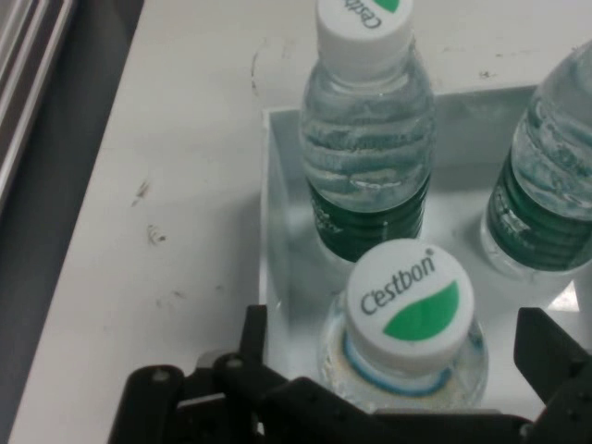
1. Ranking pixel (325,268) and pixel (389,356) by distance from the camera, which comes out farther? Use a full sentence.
Ranking pixel (325,268) and pixel (389,356) by depth, the farther comes out as pixel (325,268).
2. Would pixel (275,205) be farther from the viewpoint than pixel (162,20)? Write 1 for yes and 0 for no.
0
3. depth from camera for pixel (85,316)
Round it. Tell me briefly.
Pixel (85,316) sits 0.34 metres from the camera.
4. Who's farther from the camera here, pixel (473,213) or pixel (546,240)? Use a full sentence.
In this photo, of pixel (473,213) and pixel (546,240), the more distant one is pixel (473,213).
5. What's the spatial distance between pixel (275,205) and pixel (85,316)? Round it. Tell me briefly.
Straight-line distance, pixel (275,205) to pixel (85,316): 0.14 metres.
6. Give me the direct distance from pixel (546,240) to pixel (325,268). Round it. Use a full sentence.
Pixel (325,268) lies at a distance from pixel (546,240) of about 0.12 metres.
